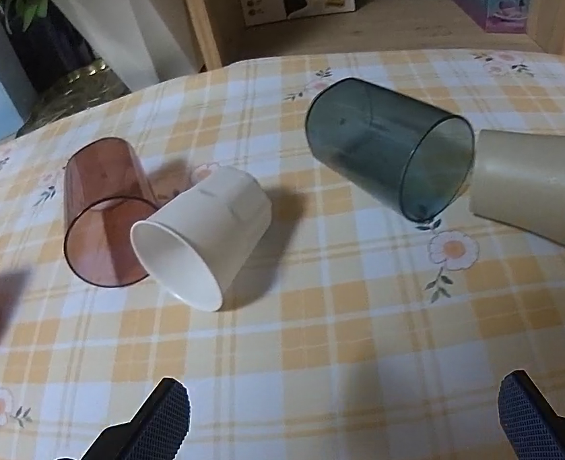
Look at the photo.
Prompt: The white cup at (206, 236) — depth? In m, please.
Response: It's about 0.205 m away.

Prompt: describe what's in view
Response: Several cups lie on their sides on a checked, flower-patterned tablecloth, with two dark gripper fingertips at the bottom edge and a wooden shelf behind.

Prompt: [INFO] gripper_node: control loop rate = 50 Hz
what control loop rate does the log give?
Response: 50 Hz

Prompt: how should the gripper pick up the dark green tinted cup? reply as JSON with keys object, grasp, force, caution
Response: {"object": "dark green tinted cup", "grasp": "close the fingers across the outside of the side wall", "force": "gentle", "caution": "it is on its side and may roll, and its rim is close to another cup"}

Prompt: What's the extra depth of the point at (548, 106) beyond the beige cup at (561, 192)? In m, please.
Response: Something like 0.128 m.

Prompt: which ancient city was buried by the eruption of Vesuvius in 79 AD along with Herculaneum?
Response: Pompeii

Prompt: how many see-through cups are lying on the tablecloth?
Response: There are two see-through cups.

